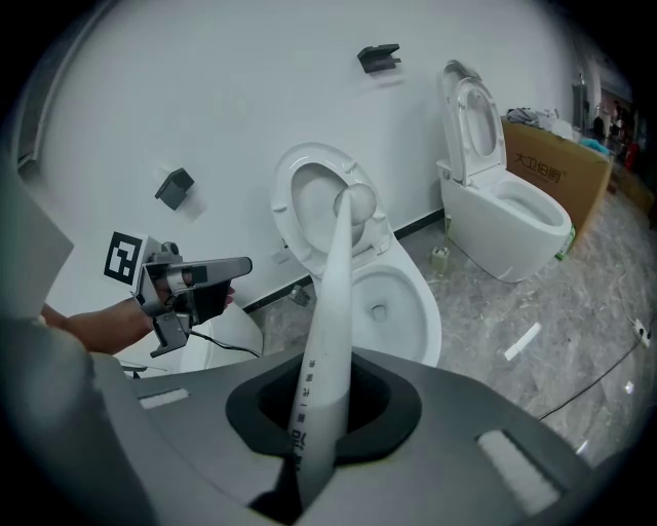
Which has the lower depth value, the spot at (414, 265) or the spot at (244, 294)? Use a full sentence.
Of the spot at (414, 265) and the spot at (244, 294), the camera is closer to the spot at (414, 265).
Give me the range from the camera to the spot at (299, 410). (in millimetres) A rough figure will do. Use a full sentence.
Seen from the camera, the spot at (299, 410) lies at a depth of 64 millimeters.
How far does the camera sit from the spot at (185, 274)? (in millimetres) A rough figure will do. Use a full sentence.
The picture puts the spot at (185, 274) at a depth of 157 millimeters.
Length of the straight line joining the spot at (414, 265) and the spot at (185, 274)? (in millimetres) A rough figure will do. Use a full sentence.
The spot at (414, 265) and the spot at (185, 274) are 590 millimeters apart.
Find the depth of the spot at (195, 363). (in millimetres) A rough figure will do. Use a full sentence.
Relative to the camera, the spot at (195, 363) sits at a depth of 629 millimeters.
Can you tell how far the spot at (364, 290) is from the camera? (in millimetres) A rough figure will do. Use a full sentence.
The spot at (364, 290) sits 689 millimeters from the camera.
